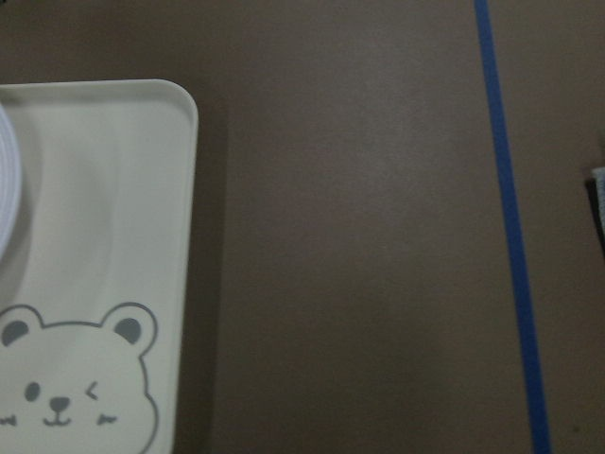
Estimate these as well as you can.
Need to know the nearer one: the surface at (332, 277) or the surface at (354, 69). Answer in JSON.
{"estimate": "surface at (332, 277)"}

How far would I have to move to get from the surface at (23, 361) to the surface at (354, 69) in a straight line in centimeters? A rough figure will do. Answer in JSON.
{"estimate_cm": 29}

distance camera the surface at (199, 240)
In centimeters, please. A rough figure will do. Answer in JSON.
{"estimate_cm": 28}

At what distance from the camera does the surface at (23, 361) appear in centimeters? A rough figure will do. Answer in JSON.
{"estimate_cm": 26}

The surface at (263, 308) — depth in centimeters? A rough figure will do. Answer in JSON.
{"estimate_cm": 27}

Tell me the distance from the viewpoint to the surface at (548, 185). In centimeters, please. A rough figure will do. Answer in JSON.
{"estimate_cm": 29}

